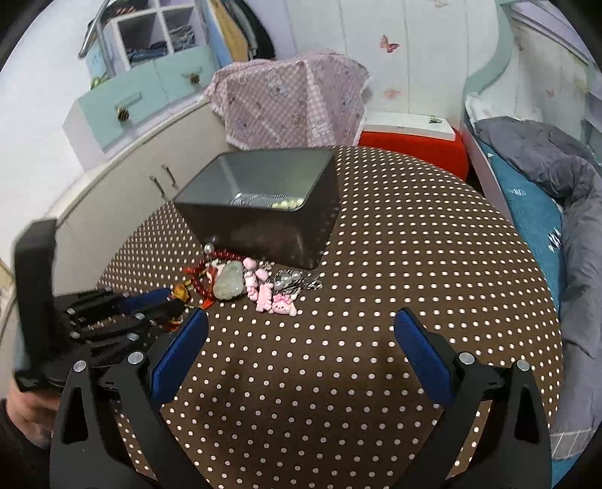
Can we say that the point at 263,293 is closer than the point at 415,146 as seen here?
Yes

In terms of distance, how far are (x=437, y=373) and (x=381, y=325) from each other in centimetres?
9.3

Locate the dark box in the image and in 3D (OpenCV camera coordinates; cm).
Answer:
(263, 176), at (-4.2, -8.0, 26.1)

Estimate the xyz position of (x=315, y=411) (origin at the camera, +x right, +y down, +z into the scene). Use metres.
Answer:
(0.010, 0.108, 0.123)

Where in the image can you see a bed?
(542, 196)

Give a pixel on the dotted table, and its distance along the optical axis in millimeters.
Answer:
(376, 301), 170 millimeters

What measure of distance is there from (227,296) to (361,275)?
113mm

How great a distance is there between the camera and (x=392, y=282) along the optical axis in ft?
0.58

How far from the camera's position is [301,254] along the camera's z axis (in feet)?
0.61

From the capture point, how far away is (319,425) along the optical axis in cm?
11.5

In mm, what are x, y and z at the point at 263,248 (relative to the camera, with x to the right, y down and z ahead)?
(-31, 2, 200)

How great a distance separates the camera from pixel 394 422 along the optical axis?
106 mm

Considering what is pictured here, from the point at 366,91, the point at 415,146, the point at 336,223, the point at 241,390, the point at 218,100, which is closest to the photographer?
the point at 241,390

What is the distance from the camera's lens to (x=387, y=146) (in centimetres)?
117.4

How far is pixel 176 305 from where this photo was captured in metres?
0.19

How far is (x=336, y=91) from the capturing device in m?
0.93

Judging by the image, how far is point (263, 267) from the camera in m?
0.21

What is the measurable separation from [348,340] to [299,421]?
6.7cm

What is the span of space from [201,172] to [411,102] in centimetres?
152.1

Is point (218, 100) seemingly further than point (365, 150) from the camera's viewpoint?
Yes
